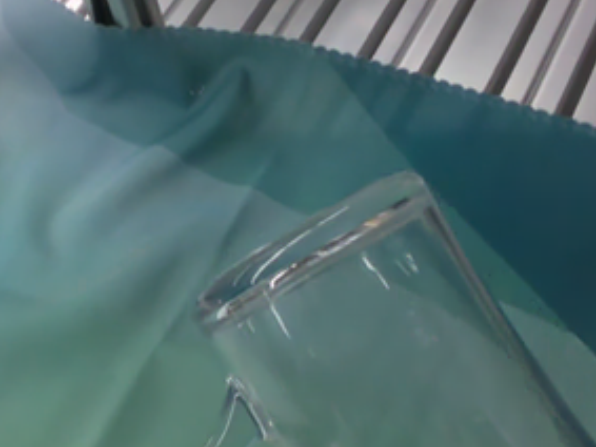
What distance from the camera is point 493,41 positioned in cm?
58.0

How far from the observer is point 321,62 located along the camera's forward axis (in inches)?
21.54

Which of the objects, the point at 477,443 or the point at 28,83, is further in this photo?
the point at 28,83

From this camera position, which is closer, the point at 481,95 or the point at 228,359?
the point at 228,359

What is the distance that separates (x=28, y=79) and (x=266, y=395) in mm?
284

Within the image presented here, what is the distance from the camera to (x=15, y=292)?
50.6cm

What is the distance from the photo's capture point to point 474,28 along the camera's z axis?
588 mm

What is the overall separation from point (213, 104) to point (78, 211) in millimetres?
101

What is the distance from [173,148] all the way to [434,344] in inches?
7.98

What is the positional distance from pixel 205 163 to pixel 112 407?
15.7cm

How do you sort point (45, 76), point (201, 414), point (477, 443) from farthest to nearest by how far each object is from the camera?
point (45, 76) > point (201, 414) > point (477, 443)

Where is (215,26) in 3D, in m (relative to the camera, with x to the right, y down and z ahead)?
(-0.053, -0.127, 0.621)

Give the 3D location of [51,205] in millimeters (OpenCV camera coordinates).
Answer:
(-142, -11, 541)

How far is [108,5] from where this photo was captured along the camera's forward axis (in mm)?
525

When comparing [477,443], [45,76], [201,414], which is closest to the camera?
[477,443]

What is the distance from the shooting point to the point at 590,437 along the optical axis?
1.390 feet

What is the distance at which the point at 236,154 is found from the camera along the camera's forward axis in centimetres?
54.5

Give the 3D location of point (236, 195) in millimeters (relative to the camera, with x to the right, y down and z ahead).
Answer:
(-34, -16, 529)

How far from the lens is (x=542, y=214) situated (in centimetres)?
49.8

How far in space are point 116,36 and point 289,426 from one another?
0.246 m

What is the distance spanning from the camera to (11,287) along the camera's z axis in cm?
50.8

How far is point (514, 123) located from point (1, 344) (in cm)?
30.0

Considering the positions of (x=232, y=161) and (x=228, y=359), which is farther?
(x=232, y=161)
